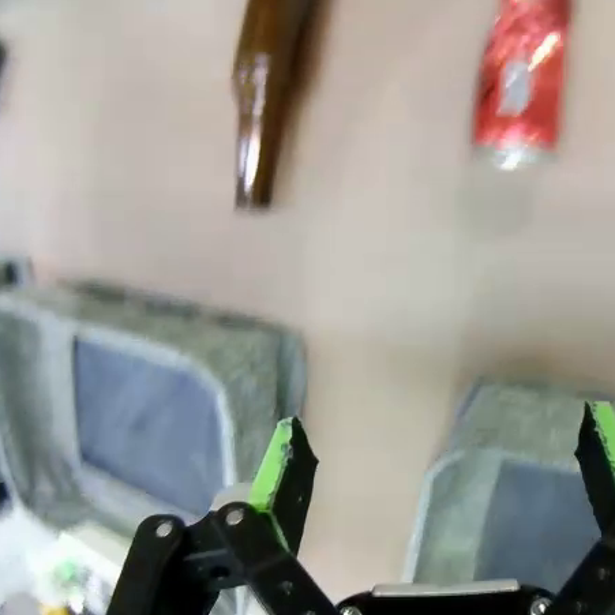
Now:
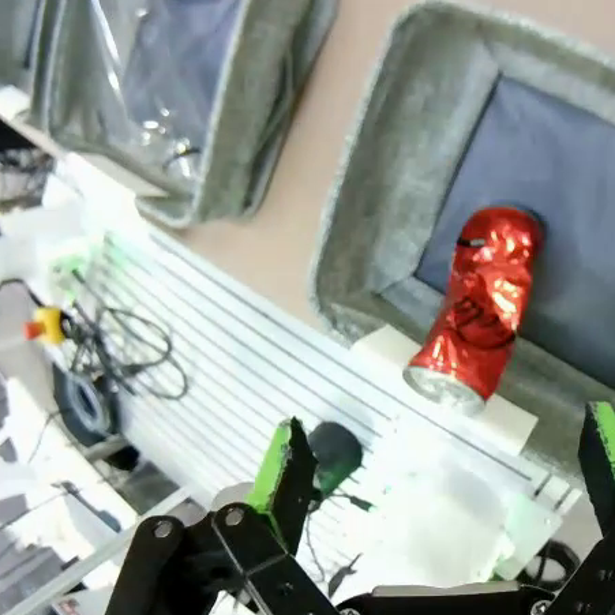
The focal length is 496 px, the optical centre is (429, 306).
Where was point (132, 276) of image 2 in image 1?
hidden
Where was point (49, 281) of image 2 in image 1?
[52, 582]
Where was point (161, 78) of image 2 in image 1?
[122, 430]
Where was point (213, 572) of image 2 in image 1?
on the gripper
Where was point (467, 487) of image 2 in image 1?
out of view
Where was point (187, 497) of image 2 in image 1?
out of view
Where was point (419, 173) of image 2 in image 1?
[457, 534]
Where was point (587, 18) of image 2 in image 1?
[587, 333]
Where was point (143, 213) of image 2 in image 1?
hidden
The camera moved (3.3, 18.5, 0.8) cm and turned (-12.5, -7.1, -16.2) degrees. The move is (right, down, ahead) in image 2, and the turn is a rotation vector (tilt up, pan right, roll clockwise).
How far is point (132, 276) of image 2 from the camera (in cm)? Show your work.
In image 1: hidden, so can't triangulate
Depth ≈ 71.7 cm
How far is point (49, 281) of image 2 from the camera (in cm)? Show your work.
In image 1: (52, 582)
Lens distortion: too large to triangulate
Depth ≈ 68.9 cm
